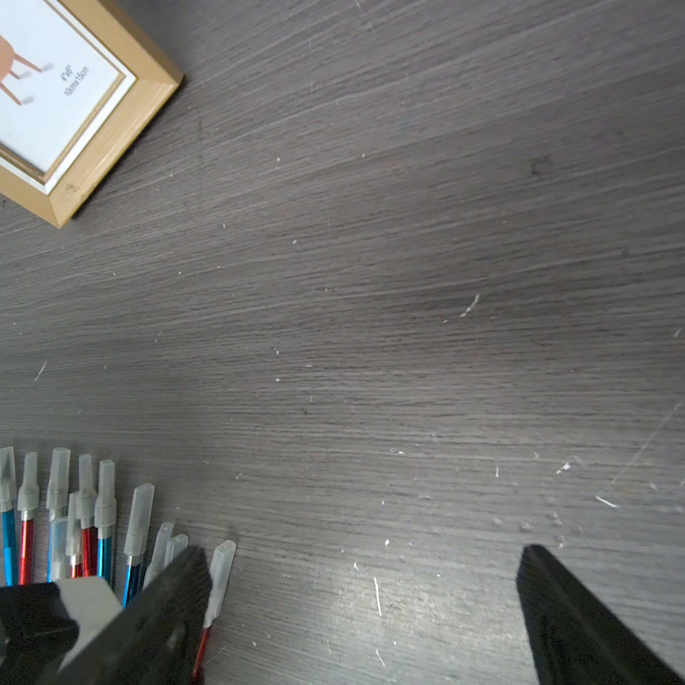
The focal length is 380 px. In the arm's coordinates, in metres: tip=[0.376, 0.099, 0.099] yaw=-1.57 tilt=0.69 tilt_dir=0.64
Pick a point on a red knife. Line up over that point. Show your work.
Red knife: pixel (202, 643)
Where the gripper would land: (458, 481)
Offset right in the image ~ -0.022 m
Offset up in the image ~ -0.006 m
Image right, in the arm's axes = (cos(yaw), sin(yaw)) = (cos(-1.57), sin(-1.57)) = (0.001, -1.000)
Image up, in the arm's axes = (-sin(yaw), cos(yaw)) = (1.000, 0.001)
Move = offset right * image right + offset up * image up = -0.022 * (0.001, -1.000) + (-0.006) * (1.000, 0.001) = (-0.006, 0.022) m
Goal = tip + move = (0.376, 0.099) + (-0.006, 0.022) = (0.370, 0.121) m
Distance to move = sqrt((-0.006)**2 + 0.022**2) = 0.023 m
Lined up before the move (within 0.02 m)? 0.023 >= 0.02, so no
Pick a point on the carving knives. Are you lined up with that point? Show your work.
Carving knives: pixel (75, 535)
Where the gripper would land: (458, 481)
Offset right in the image ~ -0.262 m
Offset up in the image ~ -0.061 m
Image right, in the arm's axes = (cos(yaw), sin(yaw)) = (cos(-1.57), sin(-1.57)) = (0.001, -1.000)
Image up, in the arm's axes = (-sin(yaw), cos(yaw)) = (1.000, 0.001)
Move = offset right * image right + offset up * image up = -0.262 * (0.001, -1.000) + (-0.061) * (1.000, 0.001) = (-0.061, 0.262) m
Goal = tip + move = (0.376, 0.099) + (-0.061, 0.262) = (0.315, 0.361) m
Distance to move = sqrt((-0.061)**2 + 0.262**2) = 0.269 m
Lined up (within 0.02 m)? 0.269 >= 0.02, so no
